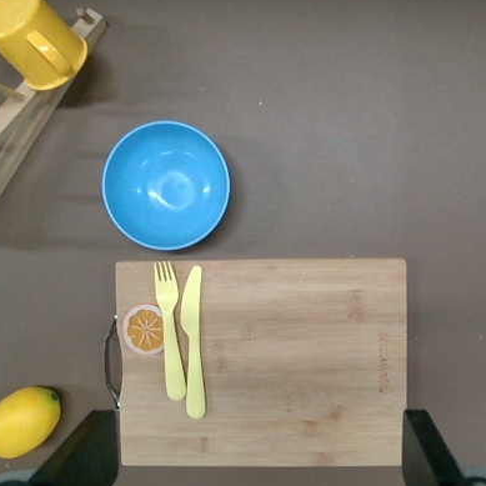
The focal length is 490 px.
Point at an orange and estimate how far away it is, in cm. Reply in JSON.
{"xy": [141, 329], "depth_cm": 54.8}
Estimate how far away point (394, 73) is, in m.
0.547
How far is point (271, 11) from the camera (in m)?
0.548
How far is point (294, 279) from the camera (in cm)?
54.5
